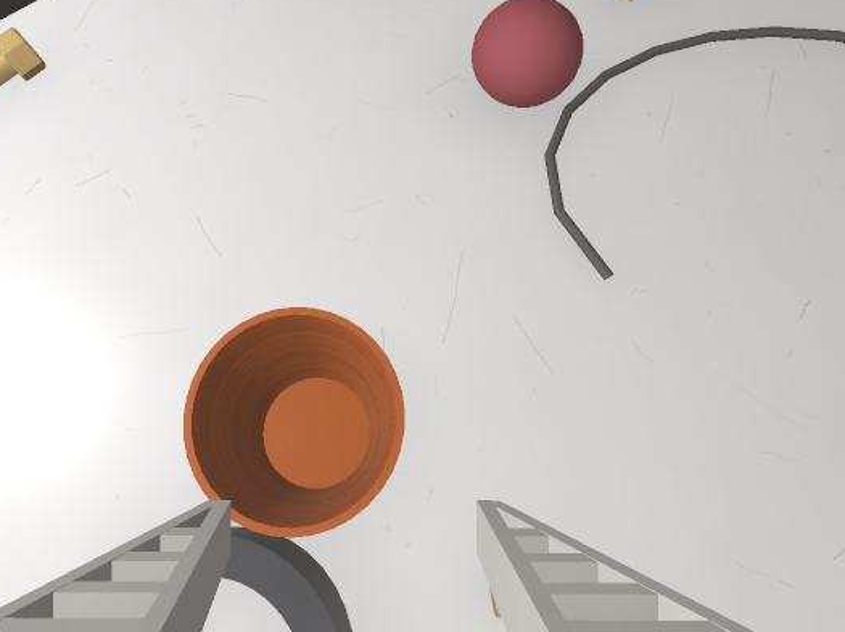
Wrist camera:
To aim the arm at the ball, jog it 3 inches to the right and 6 inches up.
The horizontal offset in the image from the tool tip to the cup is 1 inch to the left.
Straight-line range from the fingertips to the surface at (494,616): 7 inches.
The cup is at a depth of 12 inches.
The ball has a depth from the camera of 12 inches.
